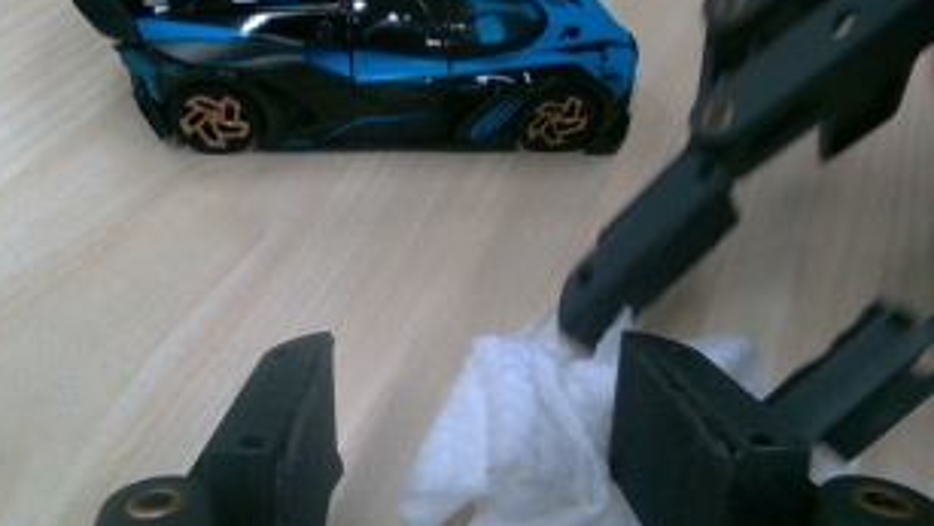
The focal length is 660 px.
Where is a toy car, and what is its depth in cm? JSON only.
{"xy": [296, 62], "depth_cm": 15.7}
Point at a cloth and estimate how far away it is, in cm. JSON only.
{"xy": [515, 445], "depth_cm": 9.1}
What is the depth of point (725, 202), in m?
0.123
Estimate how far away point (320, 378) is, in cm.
9.4
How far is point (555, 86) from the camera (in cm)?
17.2
